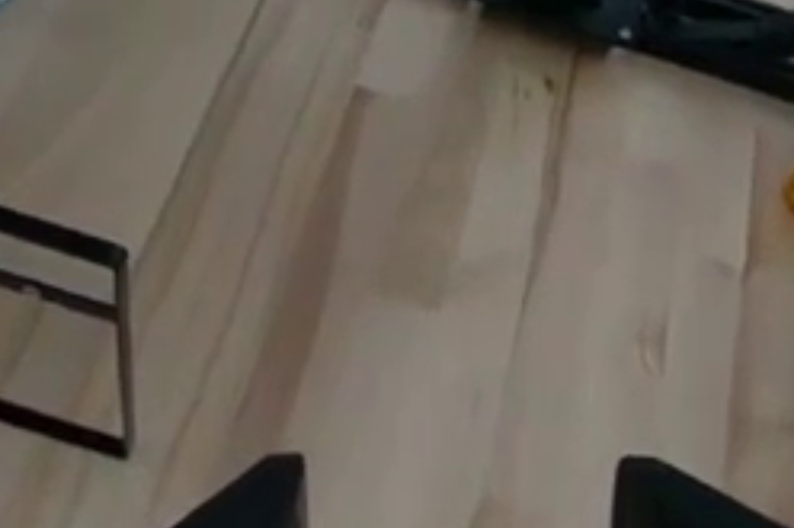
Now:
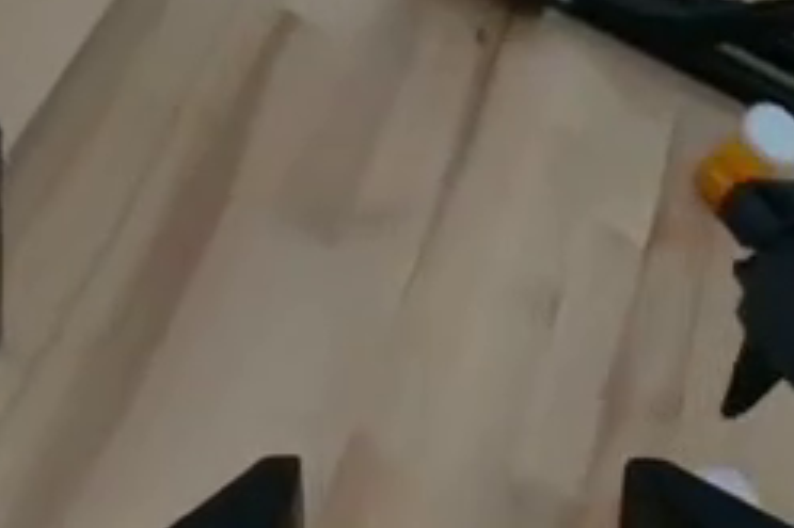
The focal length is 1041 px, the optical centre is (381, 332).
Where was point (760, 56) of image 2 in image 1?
out of view
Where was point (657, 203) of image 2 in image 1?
[749, 226]
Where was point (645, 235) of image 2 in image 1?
[742, 260]
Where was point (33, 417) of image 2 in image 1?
[173, 514]
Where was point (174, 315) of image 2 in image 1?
[293, 398]
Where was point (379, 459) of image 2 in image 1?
[510, 516]
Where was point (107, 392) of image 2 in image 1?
hidden
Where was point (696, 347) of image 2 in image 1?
out of view
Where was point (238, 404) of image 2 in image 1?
[366, 478]
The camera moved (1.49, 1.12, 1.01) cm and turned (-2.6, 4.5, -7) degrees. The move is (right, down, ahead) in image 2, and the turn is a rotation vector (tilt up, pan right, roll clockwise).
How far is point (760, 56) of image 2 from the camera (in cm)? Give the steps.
Match in image 1: out of view, so can't triangulate
Depth ≈ 78.3 cm
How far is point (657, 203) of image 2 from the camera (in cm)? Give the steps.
Match in image 1: (749, 226)
Lens distortion: small
Without the rotation = (749, 226) rotated by (2.6, -4.5, 7) degrees = (674, 221)
Disparity in y = 221 − 203 = 18 px
Pixels from centre = 221 − 332 = -111 px
Depth = (focal length × move down − pixels from centre × move ahead) ÷ disparity = (1041 × 1.12 − (-111) × 1.01) ÷ 18 = (1165.92 − (-112.11)) ÷ 18 = 1278.03 ÷ 18 = 71.0 cm
